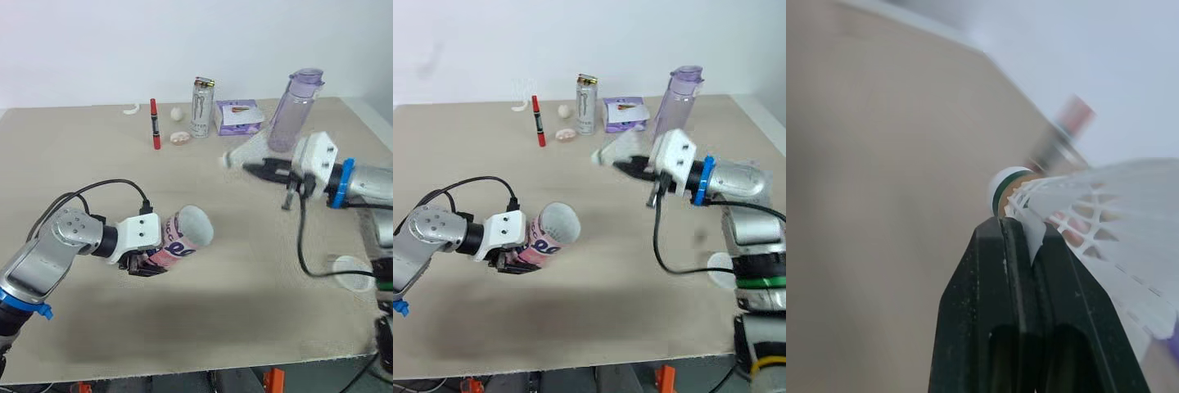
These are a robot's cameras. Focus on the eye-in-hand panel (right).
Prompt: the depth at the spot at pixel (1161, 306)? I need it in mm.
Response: 122 mm

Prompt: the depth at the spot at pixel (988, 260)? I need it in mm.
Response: 68 mm

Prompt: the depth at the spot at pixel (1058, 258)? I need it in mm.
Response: 69 mm

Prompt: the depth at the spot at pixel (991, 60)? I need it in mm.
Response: 727 mm

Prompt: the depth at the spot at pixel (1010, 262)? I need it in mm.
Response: 68 mm

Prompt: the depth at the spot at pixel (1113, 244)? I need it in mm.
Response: 119 mm

